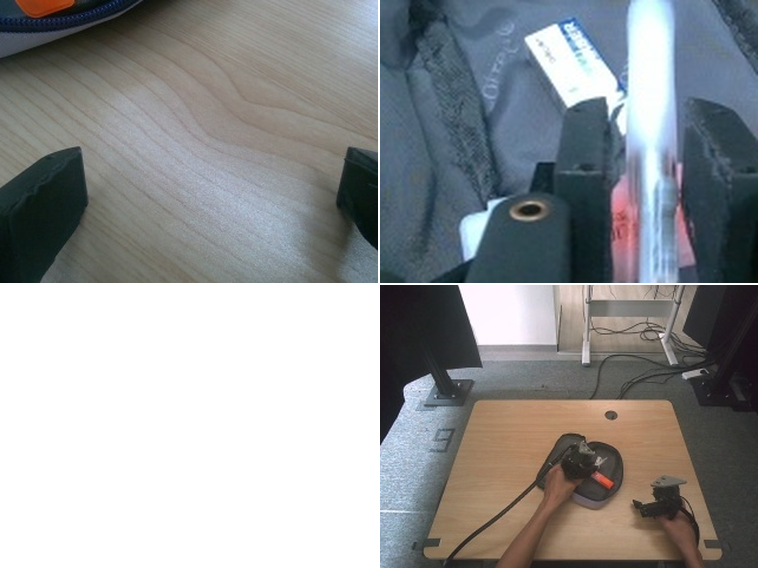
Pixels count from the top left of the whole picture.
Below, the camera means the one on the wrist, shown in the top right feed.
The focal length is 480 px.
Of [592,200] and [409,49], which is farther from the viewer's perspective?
[409,49]

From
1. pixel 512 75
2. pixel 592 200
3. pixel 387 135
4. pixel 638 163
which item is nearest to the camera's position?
pixel 592 200

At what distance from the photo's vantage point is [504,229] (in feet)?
0.230

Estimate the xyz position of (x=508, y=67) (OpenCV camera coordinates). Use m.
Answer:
(-0.019, -0.024, 0.154)

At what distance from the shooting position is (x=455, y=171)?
14.3cm

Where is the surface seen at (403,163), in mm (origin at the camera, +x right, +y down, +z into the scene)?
(-43, 6, 129)

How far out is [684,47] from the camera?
0.151 meters

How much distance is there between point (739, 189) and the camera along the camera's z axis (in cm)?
7.4

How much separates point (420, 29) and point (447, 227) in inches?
2.72

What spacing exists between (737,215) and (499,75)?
9.8 centimetres

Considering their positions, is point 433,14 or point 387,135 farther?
point 433,14

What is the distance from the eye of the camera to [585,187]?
0.255 ft

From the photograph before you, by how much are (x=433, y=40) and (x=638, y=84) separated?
8.1cm

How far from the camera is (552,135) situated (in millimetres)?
144

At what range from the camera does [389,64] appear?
148 mm

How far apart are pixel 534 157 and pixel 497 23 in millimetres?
49

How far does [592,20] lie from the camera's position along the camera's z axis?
0.518ft
